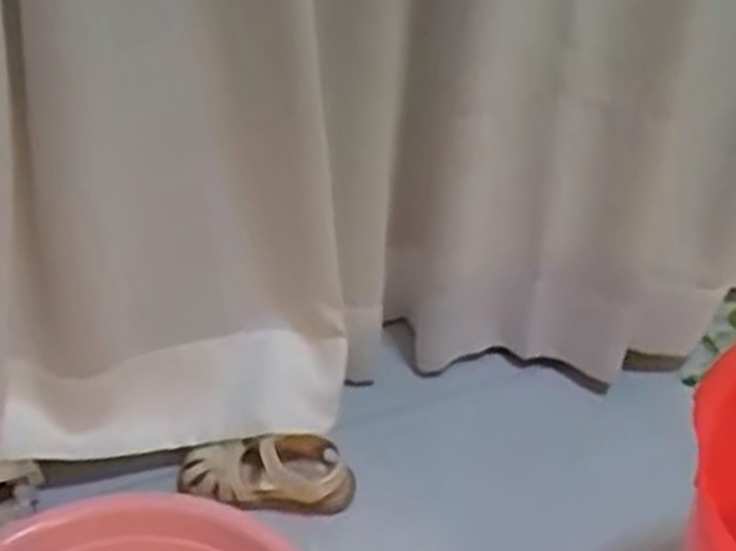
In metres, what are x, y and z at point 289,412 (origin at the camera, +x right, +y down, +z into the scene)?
(-0.072, 0.125, 0.917)

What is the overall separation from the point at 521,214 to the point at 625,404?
0.223 metres

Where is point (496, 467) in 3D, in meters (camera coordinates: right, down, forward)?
(0.133, 0.199, 1.044)

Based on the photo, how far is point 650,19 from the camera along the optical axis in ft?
3.005

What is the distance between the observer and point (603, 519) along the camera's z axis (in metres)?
1.046

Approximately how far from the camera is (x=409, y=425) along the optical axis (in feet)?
3.348

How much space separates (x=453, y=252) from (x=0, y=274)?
0.467 metres

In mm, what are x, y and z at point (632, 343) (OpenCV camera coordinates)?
(272, 70, 1040)

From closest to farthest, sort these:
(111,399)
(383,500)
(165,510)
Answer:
1. (165,510)
2. (111,399)
3. (383,500)

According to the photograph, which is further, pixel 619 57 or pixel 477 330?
pixel 477 330

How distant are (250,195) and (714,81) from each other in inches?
17.79

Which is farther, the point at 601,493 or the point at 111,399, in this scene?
the point at 601,493

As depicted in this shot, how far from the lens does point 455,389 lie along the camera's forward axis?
1035 mm

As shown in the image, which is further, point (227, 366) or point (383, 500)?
point (383, 500)

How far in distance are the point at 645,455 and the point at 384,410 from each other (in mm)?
273

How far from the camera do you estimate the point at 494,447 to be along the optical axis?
104.1 centimetres

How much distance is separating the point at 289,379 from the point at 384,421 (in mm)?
147

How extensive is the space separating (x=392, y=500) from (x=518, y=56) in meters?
0.460

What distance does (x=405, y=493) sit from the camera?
1033 millimetres

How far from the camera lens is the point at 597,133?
0.969 meters

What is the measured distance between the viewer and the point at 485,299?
1065mm

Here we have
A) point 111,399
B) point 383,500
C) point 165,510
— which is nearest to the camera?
point 165,510

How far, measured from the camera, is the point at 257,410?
2.961 feet
